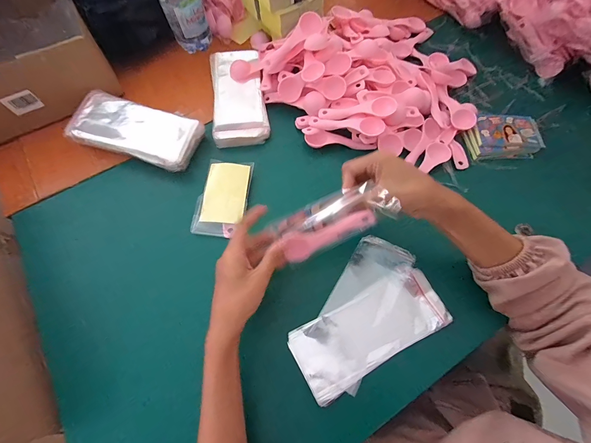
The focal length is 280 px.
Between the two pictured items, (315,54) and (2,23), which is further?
(2,23)

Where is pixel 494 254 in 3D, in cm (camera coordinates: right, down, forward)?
(21.1, 3.5, 29.6)

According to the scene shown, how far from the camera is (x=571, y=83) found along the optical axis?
1.534 feet

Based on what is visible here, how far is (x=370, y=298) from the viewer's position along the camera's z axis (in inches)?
13.93

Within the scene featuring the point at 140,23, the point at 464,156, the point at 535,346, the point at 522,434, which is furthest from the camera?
the point at 140,23

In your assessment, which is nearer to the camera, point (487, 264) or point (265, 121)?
point (487, 264)

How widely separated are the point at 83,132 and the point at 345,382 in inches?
19.10

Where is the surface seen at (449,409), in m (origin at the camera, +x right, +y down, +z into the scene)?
(0.204, 0.250, 0.371)

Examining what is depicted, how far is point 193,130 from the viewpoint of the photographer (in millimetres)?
417

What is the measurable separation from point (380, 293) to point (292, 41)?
0.394 m

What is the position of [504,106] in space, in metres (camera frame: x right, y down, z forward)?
(0.358, -0.197, 0.479)

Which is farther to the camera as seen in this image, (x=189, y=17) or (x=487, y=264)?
(x=189, y=17)

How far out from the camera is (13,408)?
11.52 inches

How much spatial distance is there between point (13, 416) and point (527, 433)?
1.649 feet

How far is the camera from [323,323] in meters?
0.340

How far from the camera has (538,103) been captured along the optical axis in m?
0.477

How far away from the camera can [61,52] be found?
1.386ft

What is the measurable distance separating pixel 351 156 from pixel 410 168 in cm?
15.4

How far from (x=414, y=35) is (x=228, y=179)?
1.543ft

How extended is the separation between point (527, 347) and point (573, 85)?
0.447 m

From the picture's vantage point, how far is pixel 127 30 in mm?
482

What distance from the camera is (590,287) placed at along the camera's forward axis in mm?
282

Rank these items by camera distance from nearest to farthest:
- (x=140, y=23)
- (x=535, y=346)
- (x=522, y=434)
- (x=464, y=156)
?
(x=522, y=434), (x=535, y=346), (x=464, y=156), (x=140, y=23)
